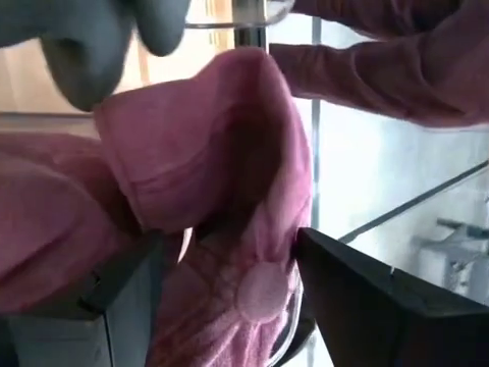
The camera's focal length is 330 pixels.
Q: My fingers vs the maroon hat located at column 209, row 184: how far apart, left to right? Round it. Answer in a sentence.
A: I'd say 1 centimetre left.
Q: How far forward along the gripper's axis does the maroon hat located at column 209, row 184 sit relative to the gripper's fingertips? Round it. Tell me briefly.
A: 1 centimetre ahead.
